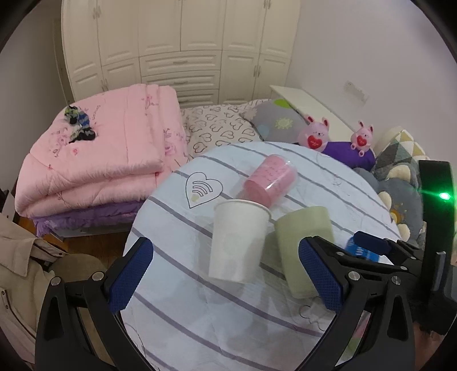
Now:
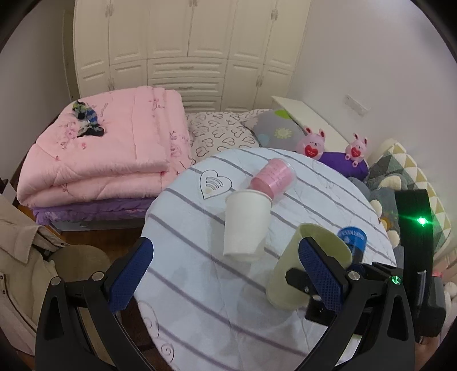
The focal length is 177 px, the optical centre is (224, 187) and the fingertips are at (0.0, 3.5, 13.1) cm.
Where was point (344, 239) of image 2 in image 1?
[356, 251]
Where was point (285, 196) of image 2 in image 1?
[286, 198]
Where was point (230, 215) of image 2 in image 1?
[218, 230]
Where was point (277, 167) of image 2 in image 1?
[275, 166]
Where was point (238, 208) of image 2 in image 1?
[226, 222]
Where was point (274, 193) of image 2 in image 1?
[271, 197]
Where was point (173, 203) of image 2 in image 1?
[155, 215]
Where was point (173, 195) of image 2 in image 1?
[156, 204]
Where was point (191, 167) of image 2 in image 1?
[177, 170]
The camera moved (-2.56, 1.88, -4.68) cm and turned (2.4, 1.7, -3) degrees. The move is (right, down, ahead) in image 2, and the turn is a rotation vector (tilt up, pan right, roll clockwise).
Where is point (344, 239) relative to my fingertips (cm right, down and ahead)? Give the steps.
Match in image 1: (356, 251)
Lens distortion: too large to triangulate
Estimated depth: about 23.2 cm
Right of the camera: about 19.7 cm
Down from the camera: about 8.5 cm
Offset = (right, down, depth) - fingertips = (19.7, 8.5, 23.2) - (0.0, 3.5, 13.1) = (19.7, 5.0, 10.1) cm
Is that point where the fingertips would close? no
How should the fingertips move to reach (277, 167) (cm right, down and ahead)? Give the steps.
Match in image 1: (275, 166)
Lens distortion: small
Without the rotation = (275, 166) rotated by (-2.4, -1.7, 3) degrees = (270, 176)
Disparity in y = 176 - 167 = 9 px, too small to triangulate
Estimated depth: about 30.4 cm
Right of the camera: about 9.4 cm
Down from the camera: about -3.6 cm
Offset = (right, down, depth) - fingertips = (9.4, -3.6, 30.4) - (0.0, 3.5, 13.1) = (9.4, -7.1, 17.3) cm
Is that point where the fingertips would close? no
